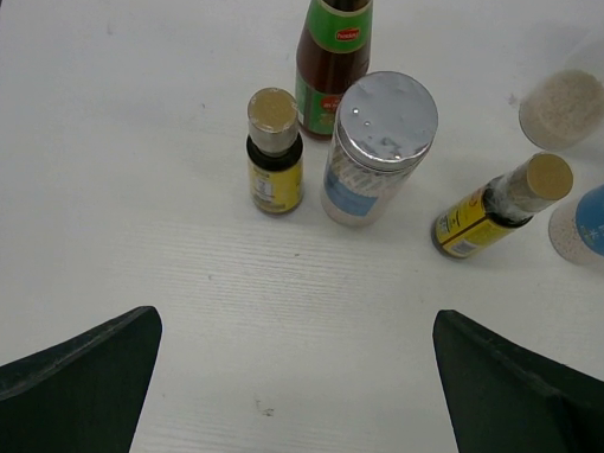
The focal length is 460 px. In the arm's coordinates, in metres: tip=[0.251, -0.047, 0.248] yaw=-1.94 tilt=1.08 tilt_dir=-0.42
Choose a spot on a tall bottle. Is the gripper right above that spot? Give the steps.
Tall bottle: at (335, 40)
Going straight down, the gripper lands at: (282, 341)
Gap right in the image ≈ 0.026 m
Gap up in the image ≈ 0.173 m
Image right, in the arm's axes = (cos(yaw), sin(yaw)) = (cos(-1.94), sin(-1.94)) = (-0.361, -0.933)
Image up, in the arm's axes = (-sin(yaw), cos(yaw)) = (0.933, -0.361)
Move = gap right * image right + gap up * image up = 0.026 * (-0.361, -0.933) + 0.173 * (0.933, -0.361) = (0.152, -0.087) m
Goal = tip + move = (0.251, -0.047) + (0.152, -0.087) = (0.403, -0.134) m
Distance to move = sqrt(0.152^2 + (-0.087)^2) = 0.175 m
Lined up (within 0.02 m)? 0.175 >= 0.02, so no
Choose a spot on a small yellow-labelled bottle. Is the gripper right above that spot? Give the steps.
Small yellow-labelled bottle: at (275, 144)
Going straight down, the gripper lands at: (282, 341)
Gap right in the image ≈ -0.009 m
Gap up in the image ≈ 0.106 m
Image right, in the arm's axes = (cos(yaw), sin(yaw)) = (cos(-1.94), sin(-1.94)) = (-0.361, -0.933)
Image up, in the arm's axes = (-sin(yaw), cos(yaw)) = (0.933, -0.361)
Move = gap right * image right + gap up * image up = -0.009 * (-0.361, -0.933) + 0.106 * (0.933, -0.361) = (0.102, -0.030) m
Goal = tip + move = (0.251, -0.047) + (0.102, -0.030) = (0.353, -0.077) m
Distance to move = sqrt(0.102^2 + (-0.030)^2) = 0.106 m
Lined up (within 0.02 m)? 0.106 >= 0.02, so no
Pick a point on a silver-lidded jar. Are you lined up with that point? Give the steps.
Silver-lidded jar: at (385, 126)
Going straight down, the gripper lands at: (282, 341)
Gap right in the image ≈ 0.052 m
Gap up in the image ≈ 0.112 m
Image right, in the arm's axes = (cos(yaw), sin(yaw)) = (cos(-1.94), sin(-1.94)) = (-0.361, -0.933)
Image up, in the arm's axes = (-sin(yaw), cos(yaw)) = (0.933, -0.361)
Move = gap right * image right + gap up * image up = 0.052 * (-0.361, -0.933) + 0.112 * (0.933, -0.361) = (0.086, -0.089) m
Goal = tip + move = (0.251, -0.047) + (0.086, -0.089) = (0.337, -0.136) m
Distance to move = sqrt(0.086^2 + (-0.089)^2) = 0.124 m
Lined up (within 0.02 m)? 0.124 >= 0.02, so no
